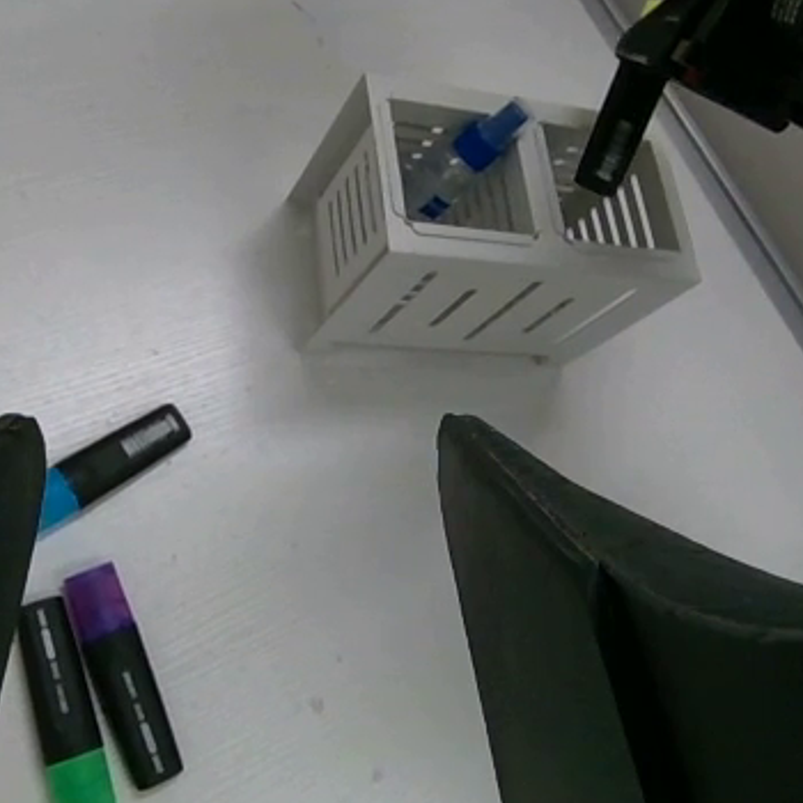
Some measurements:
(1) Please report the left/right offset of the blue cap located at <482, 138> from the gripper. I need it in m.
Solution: 0.118 meters right
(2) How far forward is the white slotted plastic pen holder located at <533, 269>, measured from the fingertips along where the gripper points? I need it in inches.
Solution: 8.9 inches
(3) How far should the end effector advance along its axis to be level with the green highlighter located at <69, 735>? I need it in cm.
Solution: 3.2 centimeters
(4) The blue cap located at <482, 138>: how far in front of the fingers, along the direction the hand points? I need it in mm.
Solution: 297 millimeters
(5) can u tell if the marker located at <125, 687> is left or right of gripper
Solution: left
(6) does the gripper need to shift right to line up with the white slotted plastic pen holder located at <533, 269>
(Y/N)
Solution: Y
